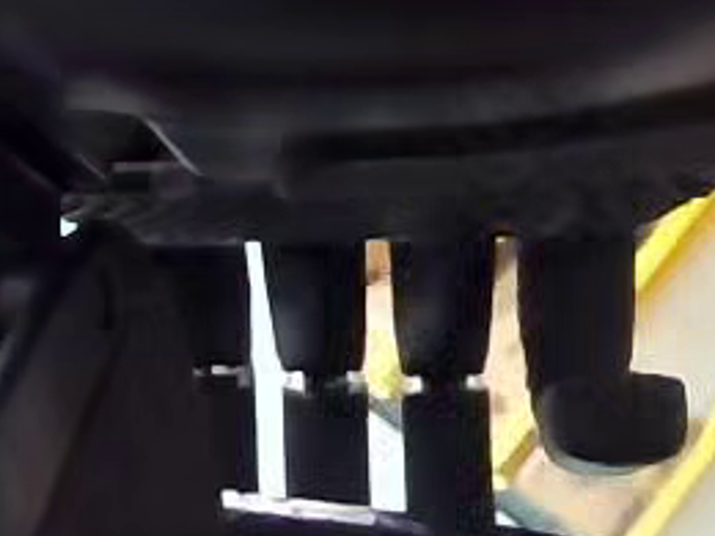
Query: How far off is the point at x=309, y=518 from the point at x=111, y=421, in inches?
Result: Around 1.7 in
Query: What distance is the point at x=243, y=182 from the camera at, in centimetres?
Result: Around 7.2 cm
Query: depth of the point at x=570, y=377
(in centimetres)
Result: Around 13.1 cm
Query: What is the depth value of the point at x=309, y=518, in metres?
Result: Around 0.098 m
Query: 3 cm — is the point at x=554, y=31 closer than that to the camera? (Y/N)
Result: N
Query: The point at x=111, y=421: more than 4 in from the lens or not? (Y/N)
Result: N
